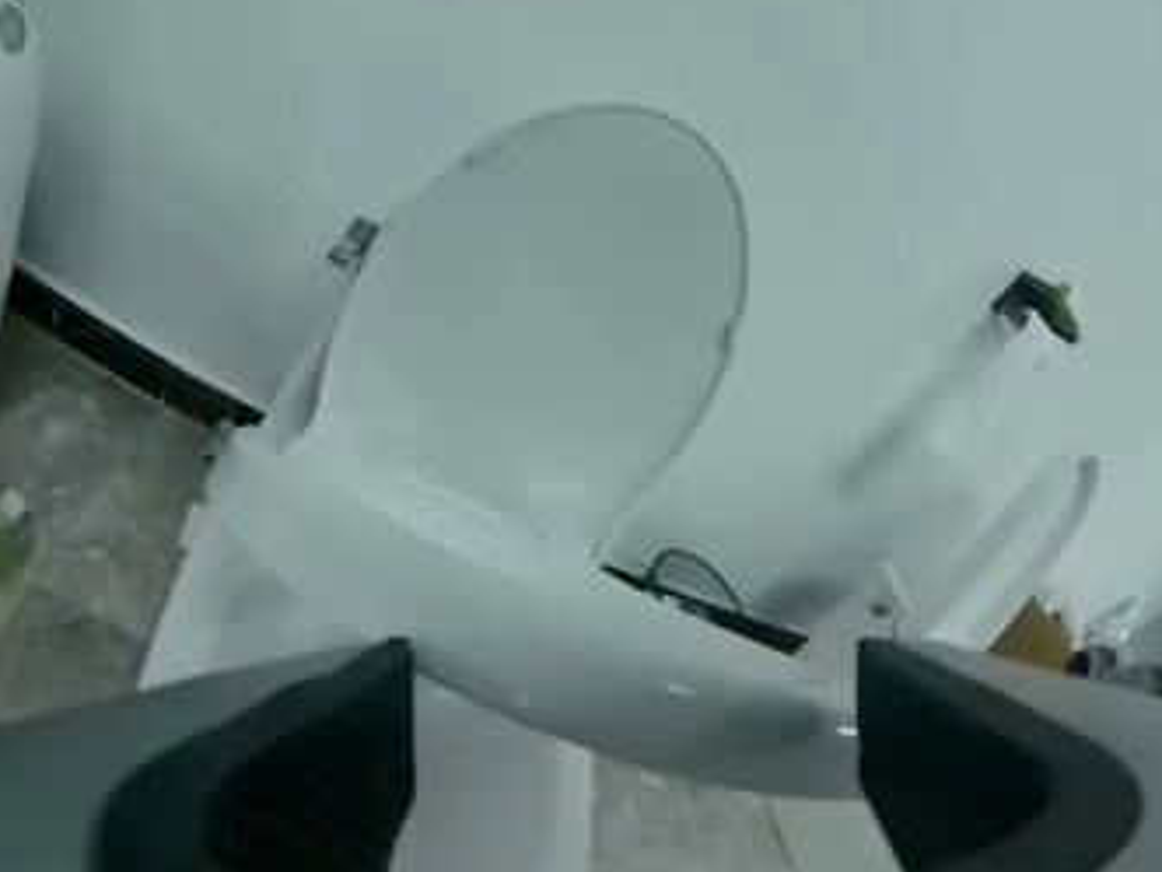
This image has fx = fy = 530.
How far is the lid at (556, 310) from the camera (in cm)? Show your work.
Physical span ~ 34.3 cm
Opposite edges: (375, 243), (723, 372)
Span in pixels = sqrt((723 - 375)**2 + (372 - 243)**2) = 371 px
Distance = focal length * physical span / span in pixels = 530 * 34.3 / 371 = 49.0 cm
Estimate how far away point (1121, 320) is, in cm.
98.2
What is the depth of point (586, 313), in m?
0.48
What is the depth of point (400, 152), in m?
0.62
